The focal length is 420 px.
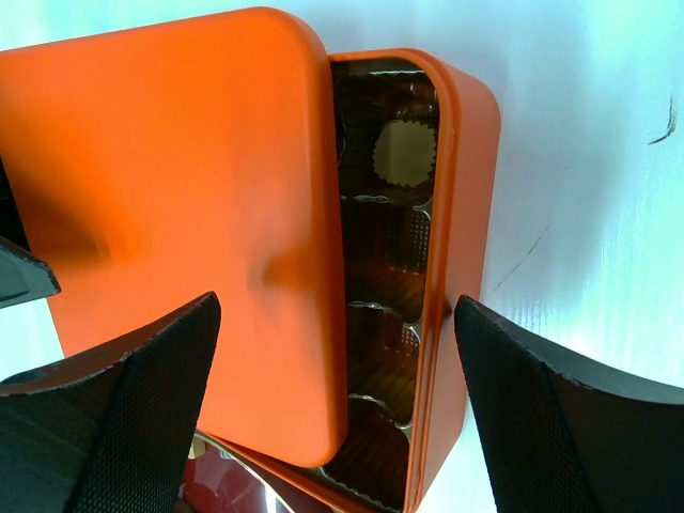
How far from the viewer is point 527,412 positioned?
0.301 feet

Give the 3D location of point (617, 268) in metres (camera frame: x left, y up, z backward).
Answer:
(-0.102, -0.005, -0.155)

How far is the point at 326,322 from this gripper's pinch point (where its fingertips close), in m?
0.010

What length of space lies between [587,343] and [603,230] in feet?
0.150

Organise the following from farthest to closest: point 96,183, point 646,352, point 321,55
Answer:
point 96,183, point 646,352, point 321,55

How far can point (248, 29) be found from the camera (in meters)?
0.134

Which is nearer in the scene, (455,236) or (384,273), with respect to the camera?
(455,236)

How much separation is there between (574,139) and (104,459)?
173mm

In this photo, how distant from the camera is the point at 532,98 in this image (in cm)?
16.0

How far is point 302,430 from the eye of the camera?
17.6 cm

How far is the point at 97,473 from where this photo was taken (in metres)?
0.076

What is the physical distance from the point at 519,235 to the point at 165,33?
0.511 ft

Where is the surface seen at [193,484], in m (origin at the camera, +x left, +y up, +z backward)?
(0.124, -0.189, -0.342)

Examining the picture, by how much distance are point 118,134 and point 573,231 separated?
18.8 cm

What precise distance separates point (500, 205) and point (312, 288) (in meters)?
0.086

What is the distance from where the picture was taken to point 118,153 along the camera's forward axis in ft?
0.577

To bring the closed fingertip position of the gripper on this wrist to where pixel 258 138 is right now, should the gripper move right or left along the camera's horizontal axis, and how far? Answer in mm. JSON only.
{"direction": "left", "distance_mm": 27}

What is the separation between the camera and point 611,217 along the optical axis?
15.3 cm

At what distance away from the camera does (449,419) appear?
175mm

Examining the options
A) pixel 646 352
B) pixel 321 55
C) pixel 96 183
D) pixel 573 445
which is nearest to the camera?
pixel 573 445

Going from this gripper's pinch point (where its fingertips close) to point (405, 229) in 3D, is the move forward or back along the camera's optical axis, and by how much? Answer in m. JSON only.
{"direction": "forward", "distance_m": 0.036}

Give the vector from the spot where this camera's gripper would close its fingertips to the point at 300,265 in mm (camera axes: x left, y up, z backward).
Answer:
(13, 15, -3)

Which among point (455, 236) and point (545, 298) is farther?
point (545, 298)

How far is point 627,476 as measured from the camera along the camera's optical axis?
0.205ft

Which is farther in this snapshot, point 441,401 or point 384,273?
point 384,273

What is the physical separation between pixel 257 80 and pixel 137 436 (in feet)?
0.357

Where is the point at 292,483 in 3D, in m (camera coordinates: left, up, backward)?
(0.023, -0.104, -0.189)
